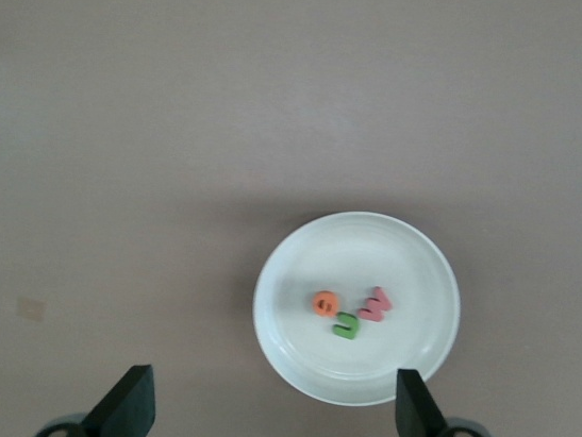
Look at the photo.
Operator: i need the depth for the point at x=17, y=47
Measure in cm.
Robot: 40.9 cm
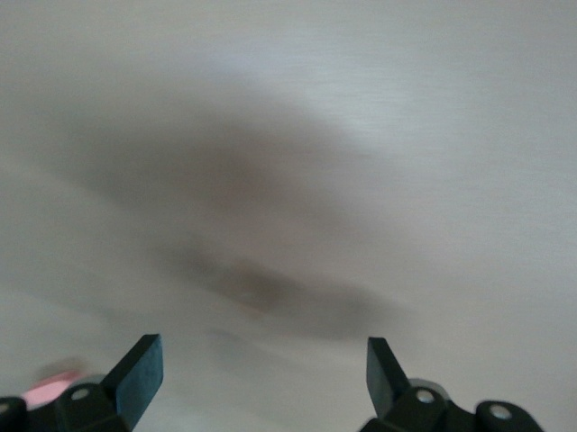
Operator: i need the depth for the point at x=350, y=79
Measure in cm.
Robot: 14.6 cm
